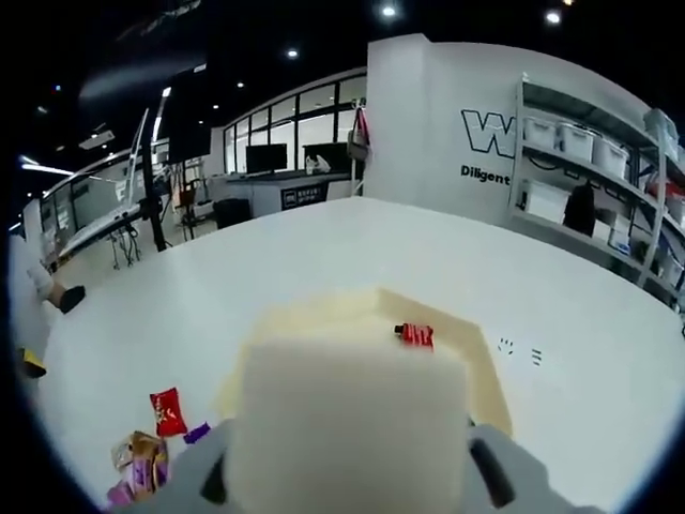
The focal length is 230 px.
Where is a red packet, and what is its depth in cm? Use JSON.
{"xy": [414, 335], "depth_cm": 20.2}
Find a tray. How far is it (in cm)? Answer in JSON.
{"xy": [476, 369], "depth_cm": 15.6}
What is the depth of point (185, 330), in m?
0.208
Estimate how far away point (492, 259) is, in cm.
41.3
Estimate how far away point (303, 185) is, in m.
1.978
